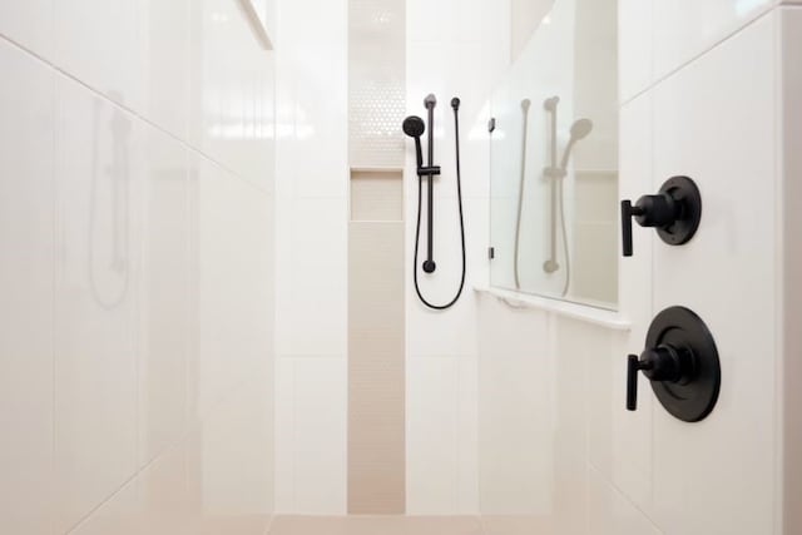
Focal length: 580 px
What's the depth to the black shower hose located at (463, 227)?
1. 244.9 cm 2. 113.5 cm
1
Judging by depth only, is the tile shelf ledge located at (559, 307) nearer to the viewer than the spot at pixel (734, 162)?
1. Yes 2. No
2
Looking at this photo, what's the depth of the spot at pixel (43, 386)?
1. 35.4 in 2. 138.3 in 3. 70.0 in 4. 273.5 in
1
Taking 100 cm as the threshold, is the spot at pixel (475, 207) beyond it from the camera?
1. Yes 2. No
1
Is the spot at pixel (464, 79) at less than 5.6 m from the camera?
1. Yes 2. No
1
